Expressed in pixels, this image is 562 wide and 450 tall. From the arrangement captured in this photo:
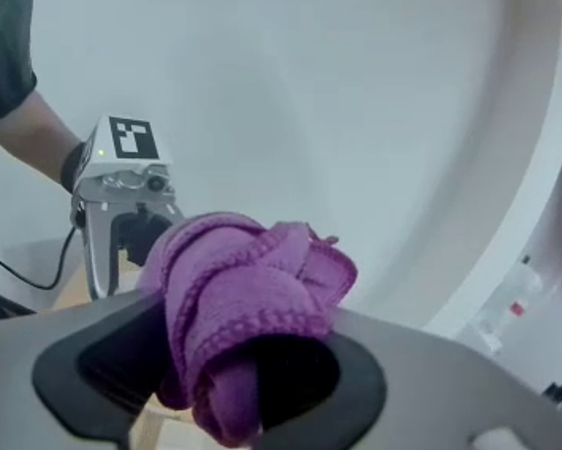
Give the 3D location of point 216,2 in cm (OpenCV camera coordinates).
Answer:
(-13.3, -56.7, 43.8)

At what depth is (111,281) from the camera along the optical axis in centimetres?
15.5

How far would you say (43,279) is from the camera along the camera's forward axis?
2.126ft

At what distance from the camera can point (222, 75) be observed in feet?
1.787

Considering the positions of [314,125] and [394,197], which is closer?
[314,125]

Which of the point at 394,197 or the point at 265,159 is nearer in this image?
the point at 265,159

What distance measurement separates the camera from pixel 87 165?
0.526 feet

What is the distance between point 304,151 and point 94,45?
69.1 cm

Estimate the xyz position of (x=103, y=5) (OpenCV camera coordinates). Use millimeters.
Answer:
(-423, -557, 336)

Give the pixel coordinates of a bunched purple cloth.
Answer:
(236,286)

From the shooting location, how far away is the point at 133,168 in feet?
0.637

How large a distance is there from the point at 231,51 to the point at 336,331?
0.670 meters

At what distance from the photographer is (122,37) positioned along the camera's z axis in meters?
0.401

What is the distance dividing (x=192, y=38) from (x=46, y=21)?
43.6 centimetres

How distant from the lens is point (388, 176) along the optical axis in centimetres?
89.0

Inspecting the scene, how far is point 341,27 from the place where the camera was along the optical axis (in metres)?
0.572

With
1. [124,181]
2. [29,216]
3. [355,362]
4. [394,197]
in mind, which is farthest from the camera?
[394,197]

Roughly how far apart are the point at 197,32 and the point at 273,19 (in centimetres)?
21.2
